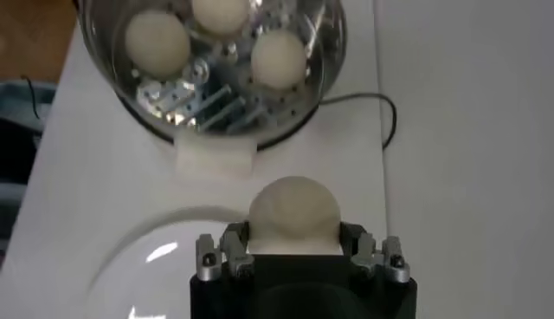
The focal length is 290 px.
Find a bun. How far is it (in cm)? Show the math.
Location: (294, 212)
Edges: (248, 215), (340, 215)
Size in pixels = 340 - 248 = 92 px
Real size: about 7.4 cm
Distance = focal length * real size / size in pixels = 290 * 7.4 / 92 = 23.3 cm
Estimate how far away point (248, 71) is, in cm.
38.8
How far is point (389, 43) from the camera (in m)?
0.623
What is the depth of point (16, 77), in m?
1.188
